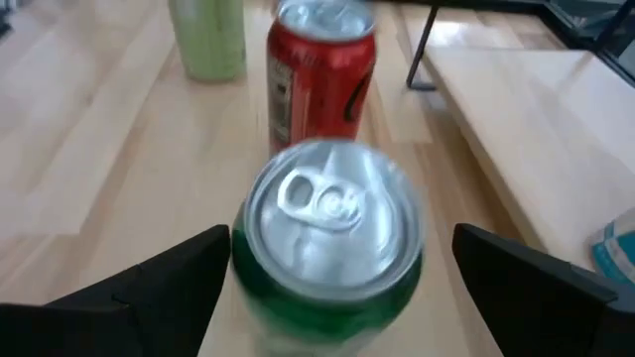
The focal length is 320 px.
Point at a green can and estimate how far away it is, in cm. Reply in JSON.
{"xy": [327, 243], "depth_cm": 9.2}
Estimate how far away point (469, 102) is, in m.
0.267
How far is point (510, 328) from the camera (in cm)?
8.1
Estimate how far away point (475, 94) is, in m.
0.275
